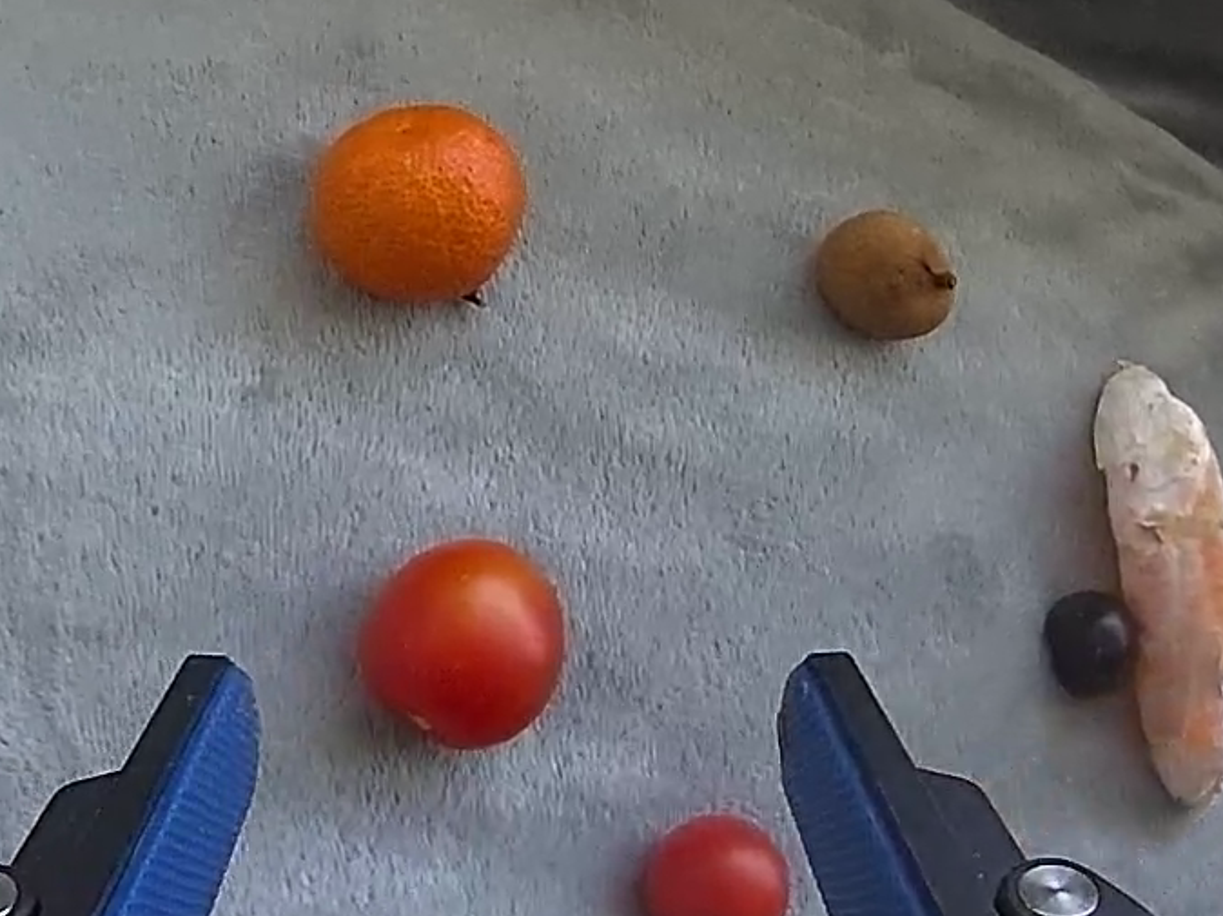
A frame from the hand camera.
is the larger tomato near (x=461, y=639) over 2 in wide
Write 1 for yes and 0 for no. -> 0
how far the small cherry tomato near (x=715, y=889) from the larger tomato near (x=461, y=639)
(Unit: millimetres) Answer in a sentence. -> The segment joining the small cherry tomato near (x=715, y=889) and the larger tomato near (x=461, y=639) has a length of 59 mm.
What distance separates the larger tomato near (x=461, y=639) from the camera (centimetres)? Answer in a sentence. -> Seen from the camera, the larger tomato near (x=461, y=639) lies at a depth of 16.3 cm.
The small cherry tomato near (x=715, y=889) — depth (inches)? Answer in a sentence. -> The small cherry tomato near (x=715, y=889) is at a depth of 6.5 in.
